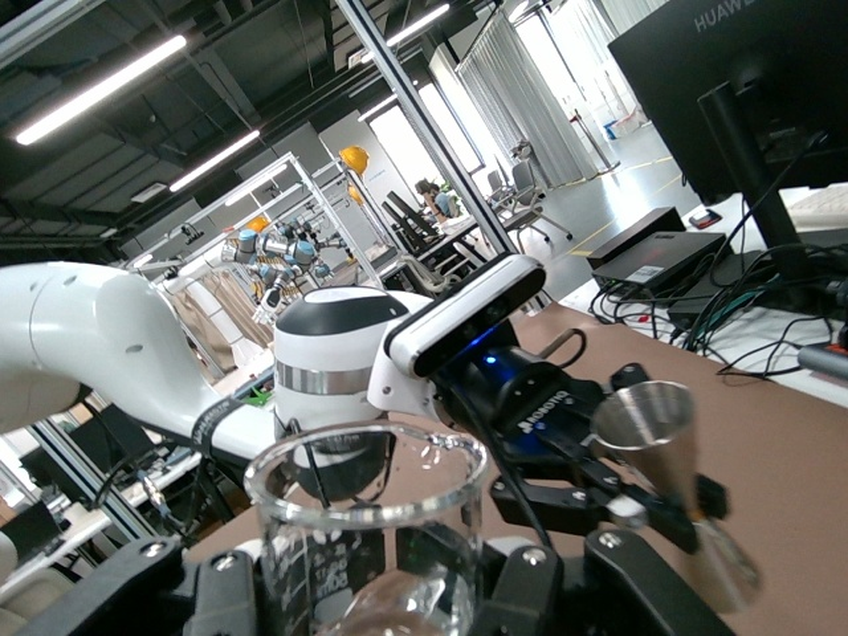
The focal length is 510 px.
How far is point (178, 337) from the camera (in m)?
0.418
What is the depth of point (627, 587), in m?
0.089
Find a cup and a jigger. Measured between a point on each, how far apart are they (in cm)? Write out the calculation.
Cup: pixel (372, 510), depth ≈ 9.8 cm
Jigger: pixel (643, 423), depth ≈ 24.4 cm
Gap across the image ≈ 11.4 cm
Depth gap = 24.4 - 9.8 = 14.6 cm
Distance = √(gap across the image² + depth gap²) = √(11.4² + 14.6²) = 18.5 cm
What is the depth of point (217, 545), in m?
1.220
